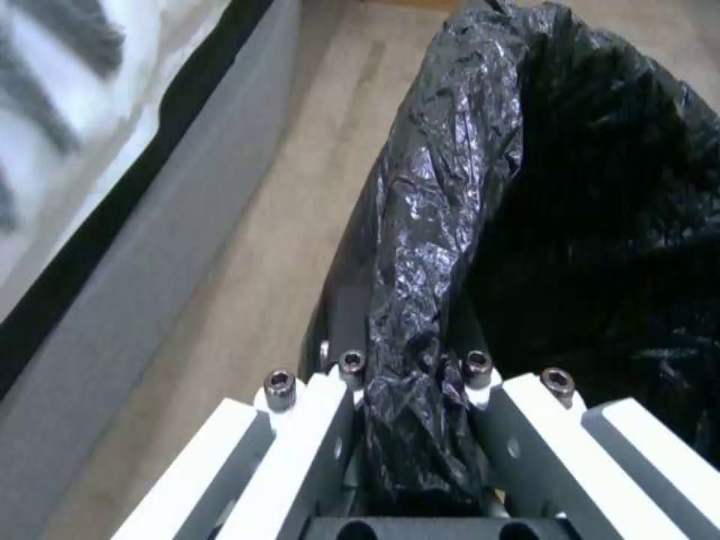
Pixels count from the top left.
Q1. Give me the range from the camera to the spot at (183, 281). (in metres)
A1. 0.602 metres

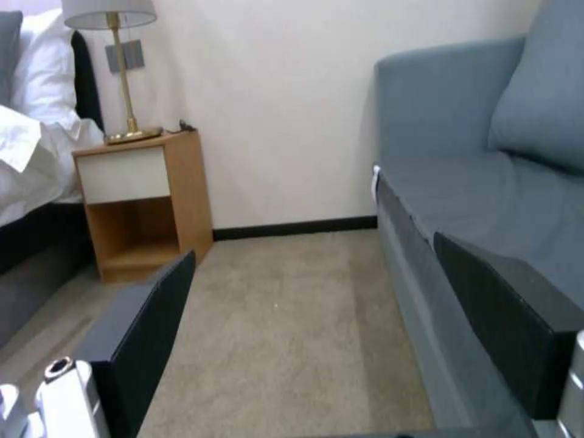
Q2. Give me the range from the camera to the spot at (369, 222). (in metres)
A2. 1.442 metres

